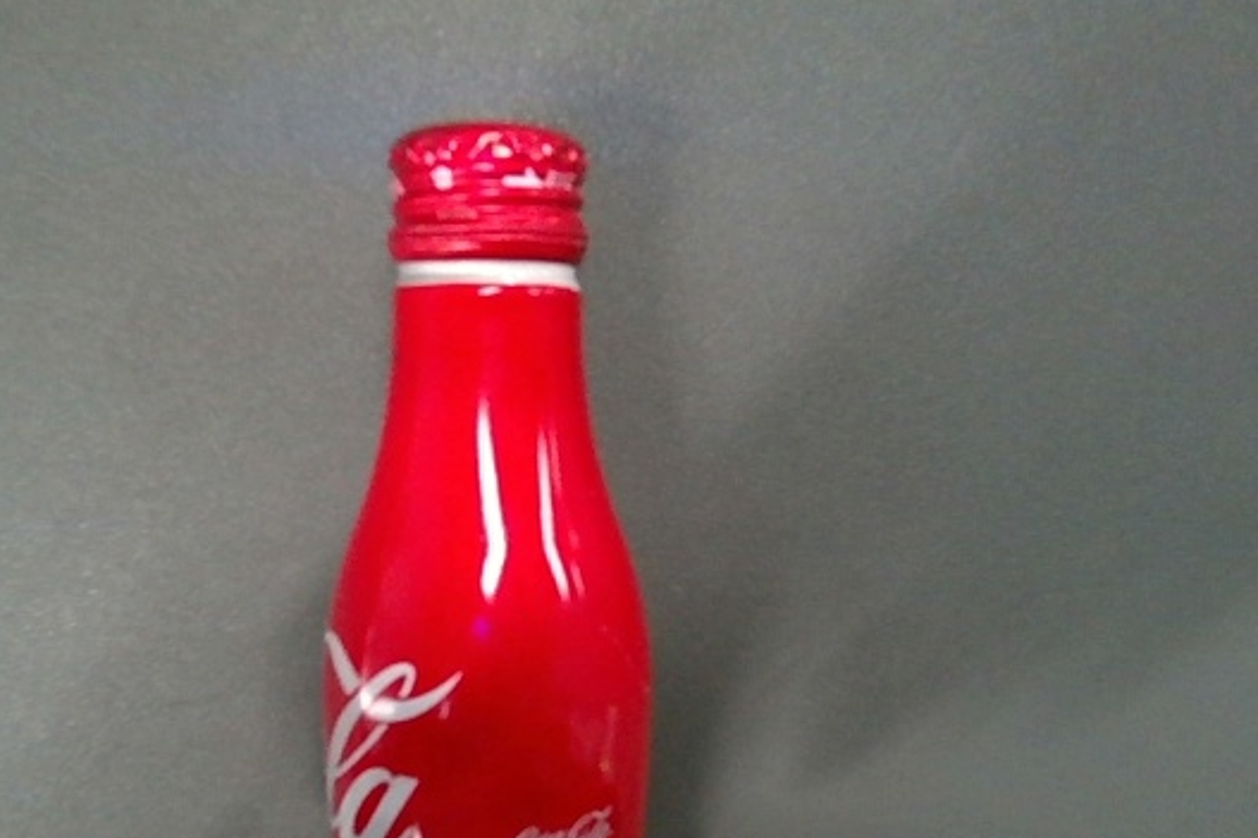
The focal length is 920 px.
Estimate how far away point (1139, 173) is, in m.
0.15
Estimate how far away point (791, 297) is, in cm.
15.5
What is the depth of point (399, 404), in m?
0.13
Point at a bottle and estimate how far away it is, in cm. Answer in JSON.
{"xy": [485, 643], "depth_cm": 11.7}
